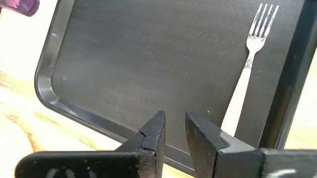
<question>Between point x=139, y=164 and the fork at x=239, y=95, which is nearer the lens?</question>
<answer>It looks like point x=139, y=164 is nearer.</answer>
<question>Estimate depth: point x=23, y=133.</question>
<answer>It's 36.4cm away.</answer>
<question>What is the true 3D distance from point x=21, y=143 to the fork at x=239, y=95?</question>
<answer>approx 46.8cm</answer>
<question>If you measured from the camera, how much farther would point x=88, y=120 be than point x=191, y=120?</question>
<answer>About 21.0cm further away.</answer>
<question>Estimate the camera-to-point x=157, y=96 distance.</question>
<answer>27.4cm from the camera.</answer>
